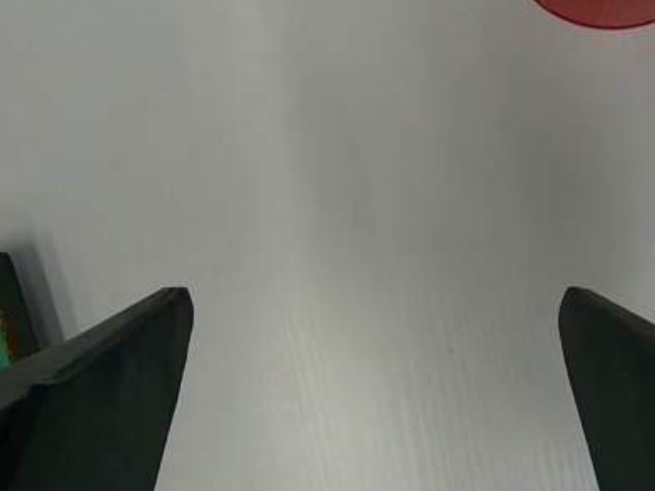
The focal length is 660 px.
The spot at [632, 291] to the spot at [228, 219], how far in cm? Roughly is fine. Return JSON. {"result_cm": 20}
Depth estimate for the spot at [632, 291], please. (Unit: cm) Roughly is fine. Return JSON. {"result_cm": 29}
the depth at the spot at [283, 301] in cm? Roughly is fine. Return JSON. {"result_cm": 34}
Range to the spot at [203, 186] in cm? Roughly is fine. Return JSON. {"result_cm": 35}
How far from the camera would you say the spot at [597, 234] is in cm? Roughly is fine. Return JSON. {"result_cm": 29}
